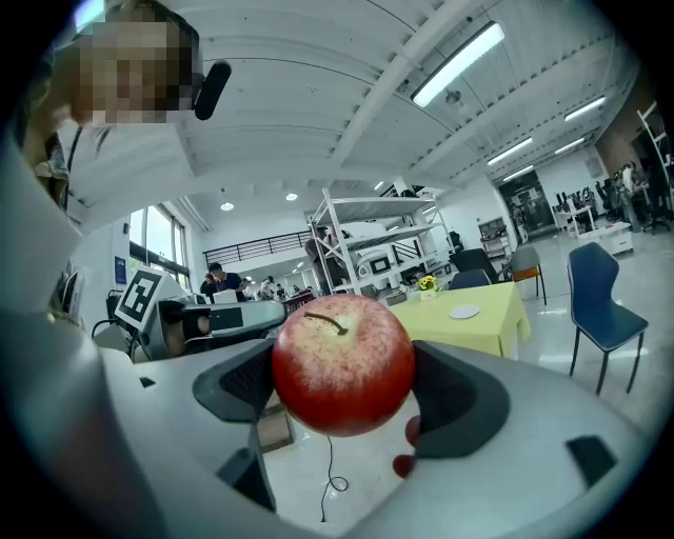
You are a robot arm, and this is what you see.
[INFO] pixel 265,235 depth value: 692cm
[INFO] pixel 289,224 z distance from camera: 735cm
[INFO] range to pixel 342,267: 230cm
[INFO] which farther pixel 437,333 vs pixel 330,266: pixel 330,266
